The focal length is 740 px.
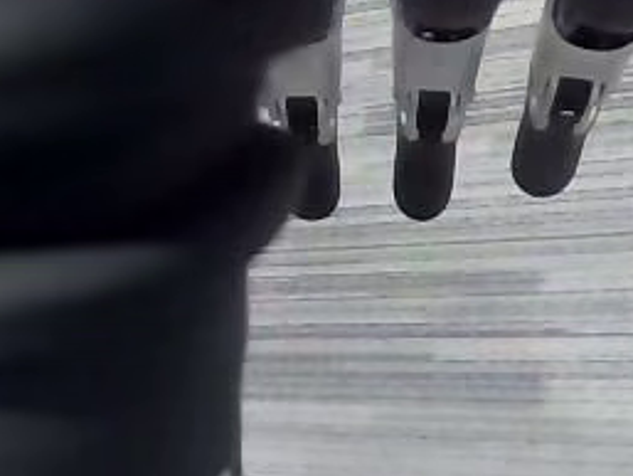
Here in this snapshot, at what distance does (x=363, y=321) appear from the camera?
0.728 meters

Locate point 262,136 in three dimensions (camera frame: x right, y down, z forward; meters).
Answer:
(-0.004, -0.007, 0.055)

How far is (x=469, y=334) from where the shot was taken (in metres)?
0.675

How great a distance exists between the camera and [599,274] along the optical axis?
0.650 metres

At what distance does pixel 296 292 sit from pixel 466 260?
18.0 centimetres

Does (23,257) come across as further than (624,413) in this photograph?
No

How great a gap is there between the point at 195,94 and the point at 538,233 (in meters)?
0.678

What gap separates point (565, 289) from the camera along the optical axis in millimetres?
657

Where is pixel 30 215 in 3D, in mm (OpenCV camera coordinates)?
(-16, -1, 45)

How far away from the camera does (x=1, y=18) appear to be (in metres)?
0.043

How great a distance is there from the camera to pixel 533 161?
0.545ft

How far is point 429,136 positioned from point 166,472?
0.129 meters

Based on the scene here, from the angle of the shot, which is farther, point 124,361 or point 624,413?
point 624,413

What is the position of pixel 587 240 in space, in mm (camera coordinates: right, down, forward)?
(245, 2, 669)

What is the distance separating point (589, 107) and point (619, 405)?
0.520 meters

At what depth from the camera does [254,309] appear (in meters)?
0.788

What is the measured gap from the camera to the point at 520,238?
2.285 feet

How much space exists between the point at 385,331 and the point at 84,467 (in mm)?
673

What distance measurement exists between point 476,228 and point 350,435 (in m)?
0.232

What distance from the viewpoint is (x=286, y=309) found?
0.771 m

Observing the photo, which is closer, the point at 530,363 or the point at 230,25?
the point at 230,25
